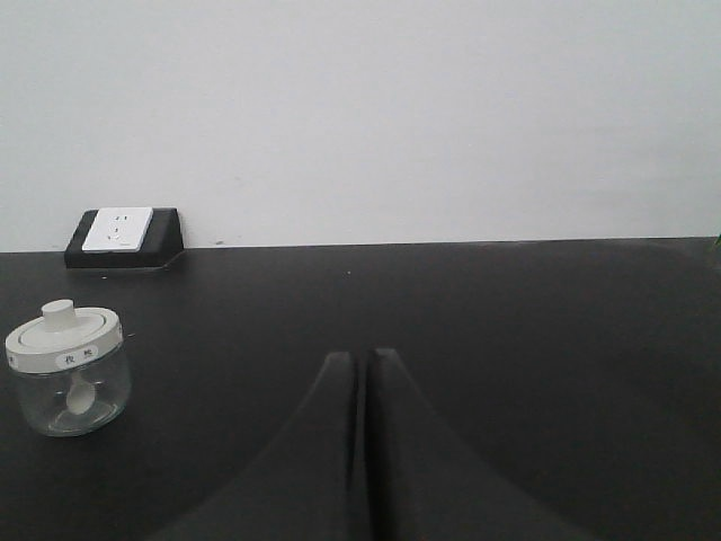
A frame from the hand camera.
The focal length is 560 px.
**Question:** The spot at pixel (420, 355) — depth?
**Answer:** 53.8 cm.

**Question:** Tell me how far it is between the spot at pixel (7, 215) and the spot at pixel (569, 388).
**Answer:** 88.6 cm.

**Question:** What's the straight distance from the spot at pixel (669, 143) over to the spot at pixel (18, 30)?
**Answer:** 95.1 cm.

**Question:** Quick one: depth of the spot at pixel (18, 30)?
**Answer:** 80.4 cm.

**Question:** How far off is the spot at pixel (318, 470) from whoever took this picture?
**Answer:** 7.3 cm.

**Question:** Estimate depth: the spot at pixel (669, 143).
**Answer:** 81.2 cm.

**Question:** From the camera, how far is the spot at pixel (7, 215)?
**Answer:** 91.2 cm.

